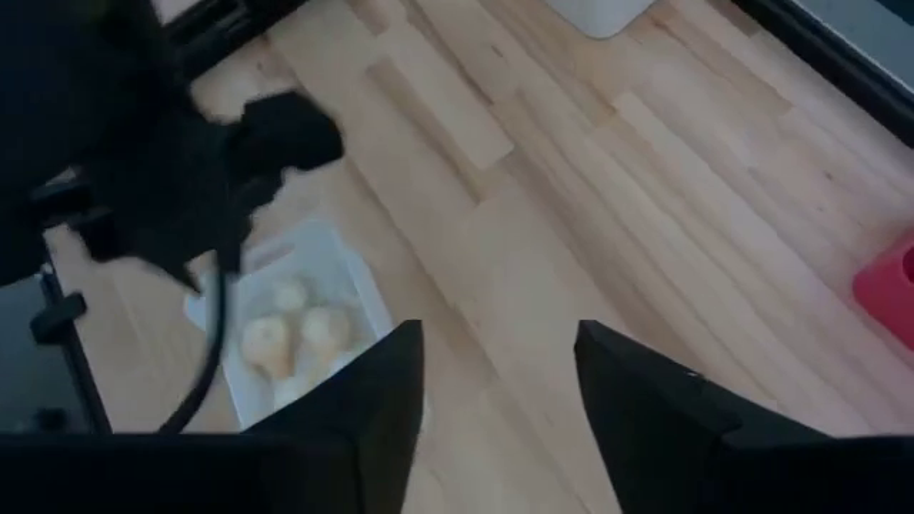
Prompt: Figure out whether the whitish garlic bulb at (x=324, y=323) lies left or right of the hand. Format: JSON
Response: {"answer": "left"}

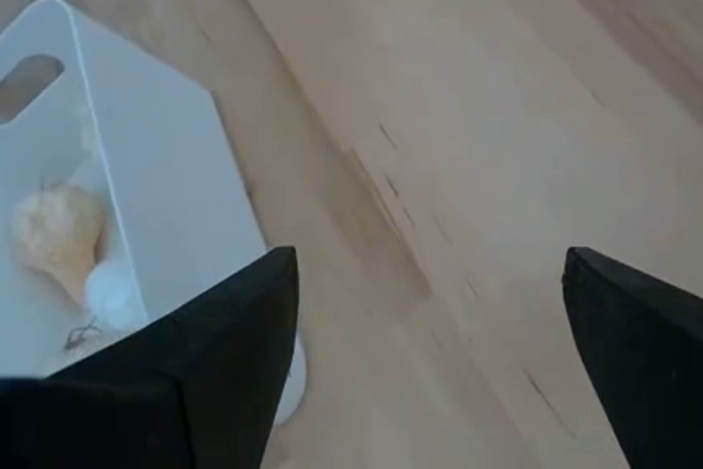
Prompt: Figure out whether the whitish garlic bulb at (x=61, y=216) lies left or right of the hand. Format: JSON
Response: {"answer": "left"}

